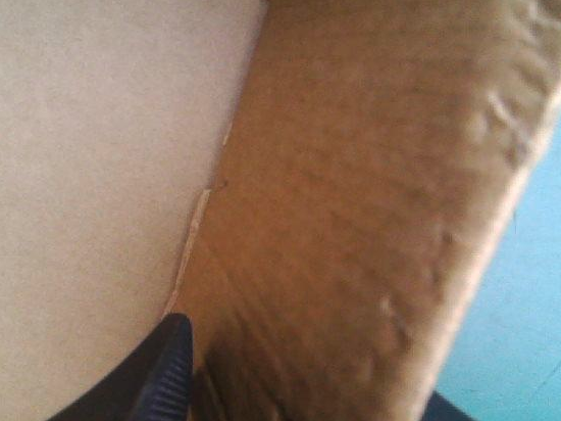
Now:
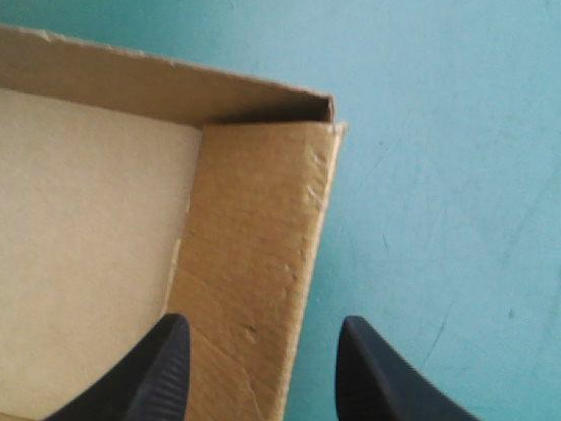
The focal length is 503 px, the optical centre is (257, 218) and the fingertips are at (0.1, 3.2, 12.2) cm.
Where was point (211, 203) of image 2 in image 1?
[259, 131]
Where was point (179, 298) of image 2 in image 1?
[190, 290]
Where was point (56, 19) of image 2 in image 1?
out of view
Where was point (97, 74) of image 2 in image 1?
out of view
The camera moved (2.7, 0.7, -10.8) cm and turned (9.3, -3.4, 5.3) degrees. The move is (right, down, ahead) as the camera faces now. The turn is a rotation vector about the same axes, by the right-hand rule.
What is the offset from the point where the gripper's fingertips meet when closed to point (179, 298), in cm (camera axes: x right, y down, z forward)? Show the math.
In image 1: (190, 290)
Lens distortion: small
Without the rotation = (190, 290) rotated by (-9.3, 3.4, -5.3) degrees = (229, 380)
Parallax in y = 380 - 298 = 82 px
Pixels from centre = 380 - 218 = 162 px
Depth = (focal length * move down - pixels from centre * move ahead) / parallax = (503 * 0.7 - 162 * (-10.8)) / 82 = (352.1 - (-1749.6)) / 82 = 2101.7 / 82 = 25.6 cm
Right of the camera = (x - centre x) * depth / focal length = (179 - 257) * 25.6 / 503 = -4.0 cm
Down from the camera = (y - centre y) * depth / focal length = (298 - 218) * 25.6 / 503 = 4.1 cm
From the fingertips = (right, down, depth) - fingertips = (-4.0, 4.1, 25.6) - (0.1, 3.2, 12.2) = (-4.1, 0.9, 13.4) cm
Would closing now pinch that exact spot? no
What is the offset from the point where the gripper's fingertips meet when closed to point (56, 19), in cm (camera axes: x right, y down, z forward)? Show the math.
In image 1: out of view, so can't triangulate
Depth: about 27.7 cm
Right of the camera: about -11.0 cm
Down from the camera: about -10.8 cm
From the fingertips = (right, down, depth) - fingertips = (-11.0, -10.8, 27.7) - (0.1, 3.2, 12.2) = (-11.1, -14.0, 15.5) cm
Would closing now pinch that exact spot? no
